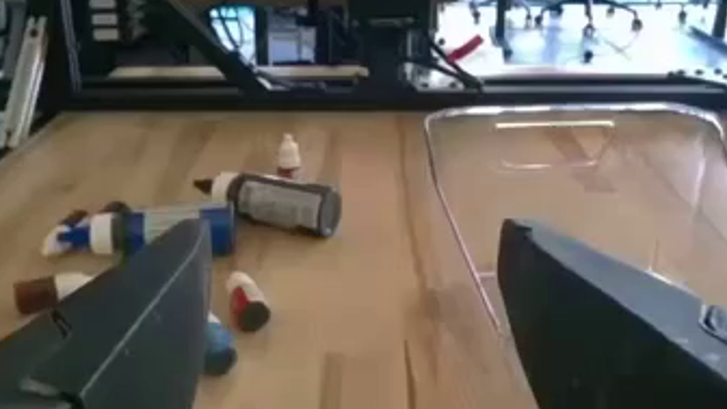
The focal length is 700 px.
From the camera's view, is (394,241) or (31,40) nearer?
(394,241)

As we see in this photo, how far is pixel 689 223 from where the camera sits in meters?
0.527

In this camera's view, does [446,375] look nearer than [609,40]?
Yes

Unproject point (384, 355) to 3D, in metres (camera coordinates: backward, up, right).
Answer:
(-0.387, -0.080, 0.010)

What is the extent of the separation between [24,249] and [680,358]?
491 millimetres

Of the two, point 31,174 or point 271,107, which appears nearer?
point 31,174

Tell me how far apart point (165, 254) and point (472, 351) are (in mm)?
320

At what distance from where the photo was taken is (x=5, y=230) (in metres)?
0.508

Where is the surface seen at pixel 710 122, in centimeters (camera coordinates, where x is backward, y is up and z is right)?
(-72.1, 8.3, 34.2)

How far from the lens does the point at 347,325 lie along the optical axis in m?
0.411

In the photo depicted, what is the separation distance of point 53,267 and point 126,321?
1.416ft

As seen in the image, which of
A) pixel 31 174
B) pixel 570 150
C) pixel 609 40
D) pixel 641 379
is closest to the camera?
pixel 641 379

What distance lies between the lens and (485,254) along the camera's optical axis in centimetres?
48.3

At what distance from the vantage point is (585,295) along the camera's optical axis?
8.5 cm

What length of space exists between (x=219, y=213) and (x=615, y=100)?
1.623 ft

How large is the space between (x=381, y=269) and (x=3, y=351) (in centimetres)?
40.3

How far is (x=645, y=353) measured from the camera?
0.246ft

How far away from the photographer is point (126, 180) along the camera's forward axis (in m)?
0.591

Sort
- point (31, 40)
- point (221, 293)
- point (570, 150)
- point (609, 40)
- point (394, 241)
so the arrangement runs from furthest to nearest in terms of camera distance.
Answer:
point (609, 40)
point (31, 40)
point (570, 150)
point (394, 241)
point (221, 293)

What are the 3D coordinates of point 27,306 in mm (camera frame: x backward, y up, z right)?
(-412, -61, -202)

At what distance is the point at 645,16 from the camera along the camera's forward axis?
3.738 metres

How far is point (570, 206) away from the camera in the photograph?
55.0 centimetres

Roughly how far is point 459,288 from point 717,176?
11.40 inches
